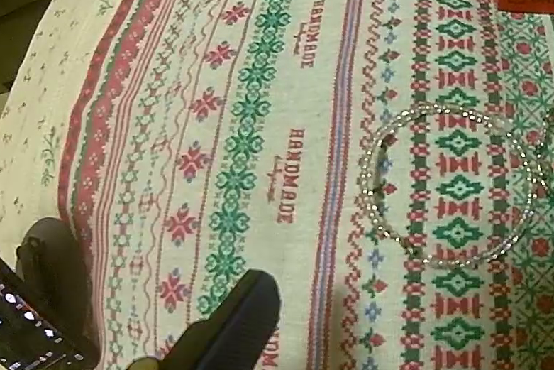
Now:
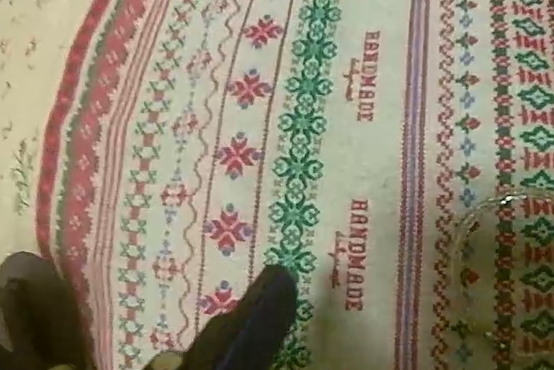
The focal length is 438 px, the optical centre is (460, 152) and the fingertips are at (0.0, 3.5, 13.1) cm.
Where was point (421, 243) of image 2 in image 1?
[347, 161]
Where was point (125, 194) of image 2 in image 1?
[126, 154]
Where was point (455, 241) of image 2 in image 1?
[373, 155]
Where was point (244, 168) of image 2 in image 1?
[209, 112]
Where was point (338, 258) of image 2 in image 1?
[275, 178]
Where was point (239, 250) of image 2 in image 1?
[198, 176]
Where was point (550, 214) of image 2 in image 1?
[467, 127]
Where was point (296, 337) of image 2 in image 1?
[235, 248]
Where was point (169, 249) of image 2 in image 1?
[150, 186]
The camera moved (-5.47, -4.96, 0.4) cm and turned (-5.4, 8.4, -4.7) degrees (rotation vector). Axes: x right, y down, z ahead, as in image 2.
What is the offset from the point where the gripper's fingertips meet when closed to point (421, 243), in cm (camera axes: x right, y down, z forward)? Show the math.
In image 1: (347, 161)
Lens distortion: small
Without the rotation = (347, 161) rotated by (5.4, -8.4, 4.7) degrees = (276, 106)
Disparity in x = 276 - 421 = -145 px
Pixels from centre = 276 - 460 = -184 px
Depth = (focal length * move right - pixels from centre * move ahead) / disparity = (438 * (-5.47) - (-184) * 0.4) / (-145) = (-2395.86 - (-73.6)) / (-145) = -2322.26 / (-145) = 16.0 cm
Right of the camera = (x - centre x) * depth / focal length = (421 - 460) * 16.0 / 438 = -1.4 cm
Down from the camera = (y - centre y) * depth / focal length = (243 - 152) * 16.0 / 438 = 3.3 cm
From the fingertips = (right, down, depth) - fingertips = (-1.4, 3.3, 16.0) - (0.0, 3.5, 13.1) = (-1.4, -0.2, 2.9) cm
Between the fingers? no
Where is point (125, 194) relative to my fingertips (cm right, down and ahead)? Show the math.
In image 1: (126, 154)
Lens distortion: too large to triangulate
Estimated depth ~ 15.0 cm
Right of the camera ~ -14.7 cm
Down from the camera ~ 1.8 cm
From the fingertips = (right, down, depth) - fingertips = (-14.7, 1.8, 15.0) - (0.0, 3.5, 13.1) = (-14.7, -1.7, 1.9) cm
Between the fingers? no
